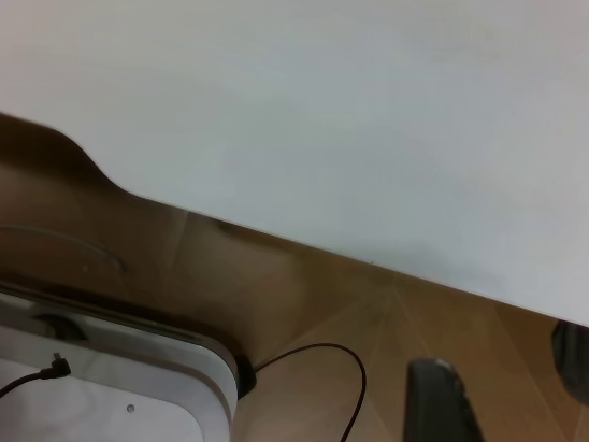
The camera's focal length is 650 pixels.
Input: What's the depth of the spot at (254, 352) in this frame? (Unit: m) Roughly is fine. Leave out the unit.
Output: 1.11
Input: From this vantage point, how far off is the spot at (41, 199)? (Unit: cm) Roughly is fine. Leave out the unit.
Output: 107
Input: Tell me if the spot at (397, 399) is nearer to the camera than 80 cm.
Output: No.
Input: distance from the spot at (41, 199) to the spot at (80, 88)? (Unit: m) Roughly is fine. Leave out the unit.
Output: 0.73
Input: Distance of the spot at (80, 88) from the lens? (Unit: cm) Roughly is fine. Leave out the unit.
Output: 40
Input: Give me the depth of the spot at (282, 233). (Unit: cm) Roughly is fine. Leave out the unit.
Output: 41
